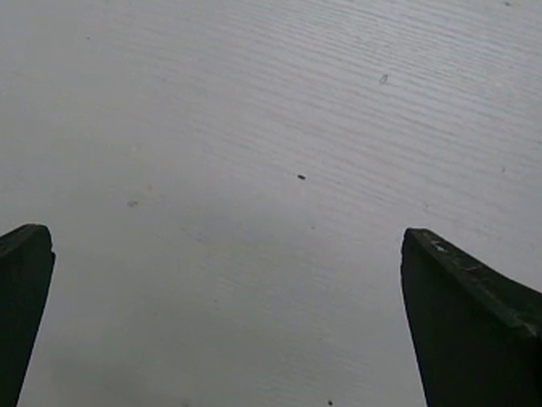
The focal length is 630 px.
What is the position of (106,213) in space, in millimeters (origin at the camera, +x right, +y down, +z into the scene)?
(-84, 5, 320)

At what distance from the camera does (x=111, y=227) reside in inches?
12.61

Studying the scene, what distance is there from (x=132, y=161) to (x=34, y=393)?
0.419 ft

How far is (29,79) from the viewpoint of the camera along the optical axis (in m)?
0.32

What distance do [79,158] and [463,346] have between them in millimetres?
253

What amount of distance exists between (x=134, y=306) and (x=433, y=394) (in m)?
0.22

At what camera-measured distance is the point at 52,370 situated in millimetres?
320

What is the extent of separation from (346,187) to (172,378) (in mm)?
131

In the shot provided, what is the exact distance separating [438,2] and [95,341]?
0.25 meters

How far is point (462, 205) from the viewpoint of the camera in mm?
324

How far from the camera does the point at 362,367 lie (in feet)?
1.06

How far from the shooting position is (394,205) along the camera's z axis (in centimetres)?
32.3

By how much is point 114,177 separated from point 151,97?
45 mm

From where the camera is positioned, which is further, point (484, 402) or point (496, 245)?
point (496, 245)

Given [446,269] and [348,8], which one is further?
[348,8]

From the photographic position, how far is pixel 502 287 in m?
0.11

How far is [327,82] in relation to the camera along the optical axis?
0.32 m

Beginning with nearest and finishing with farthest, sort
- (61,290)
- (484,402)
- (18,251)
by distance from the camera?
(484,402) → (18,251) → (61,290)

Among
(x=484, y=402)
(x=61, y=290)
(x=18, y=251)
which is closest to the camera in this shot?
(x=484, y=402)

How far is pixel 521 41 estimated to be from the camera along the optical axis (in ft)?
1.06

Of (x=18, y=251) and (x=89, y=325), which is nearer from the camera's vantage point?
(x=18, y=251)

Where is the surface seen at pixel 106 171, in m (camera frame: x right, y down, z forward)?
(-0.084, -0.017, 0.320)

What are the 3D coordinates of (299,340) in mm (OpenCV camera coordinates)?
(14, 68, 323)
